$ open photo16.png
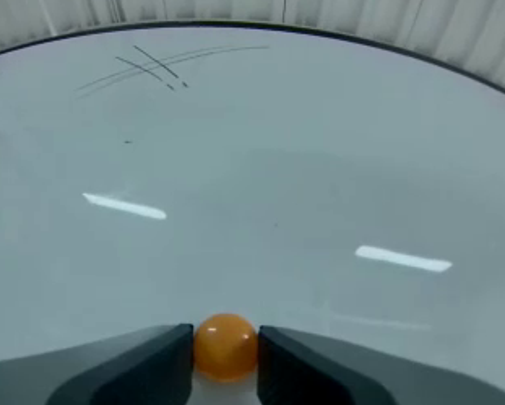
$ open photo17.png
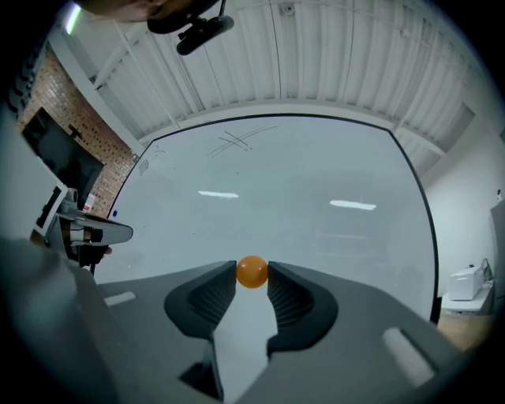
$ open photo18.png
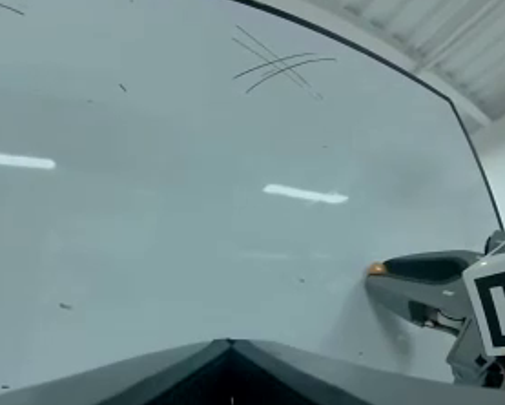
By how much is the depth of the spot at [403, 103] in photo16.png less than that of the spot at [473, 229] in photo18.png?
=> 207 millimetres.
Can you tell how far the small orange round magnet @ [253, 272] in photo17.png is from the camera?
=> About 99 millimetres.
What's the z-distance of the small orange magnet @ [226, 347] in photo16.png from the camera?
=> About 99 millimetres.
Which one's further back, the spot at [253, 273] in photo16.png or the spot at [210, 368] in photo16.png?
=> The spot at [253, 273] in photo16.png.
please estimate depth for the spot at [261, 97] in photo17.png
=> About 1530 millimetres.
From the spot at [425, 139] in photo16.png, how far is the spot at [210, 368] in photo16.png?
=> About 253 millimetres.
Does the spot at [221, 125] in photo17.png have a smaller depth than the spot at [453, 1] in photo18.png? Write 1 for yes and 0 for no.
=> 1
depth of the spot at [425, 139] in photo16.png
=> About 208 millimetres.
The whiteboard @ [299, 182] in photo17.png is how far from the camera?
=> About 249 millimetres.
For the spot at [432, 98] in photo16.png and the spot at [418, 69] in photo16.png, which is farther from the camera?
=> The spot at [418, 69] in photo16.png.
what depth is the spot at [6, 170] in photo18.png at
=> About 176 millimetres.
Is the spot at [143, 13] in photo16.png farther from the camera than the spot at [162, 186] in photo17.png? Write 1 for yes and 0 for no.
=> 1
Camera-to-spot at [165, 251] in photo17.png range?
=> About 230 millimetres.
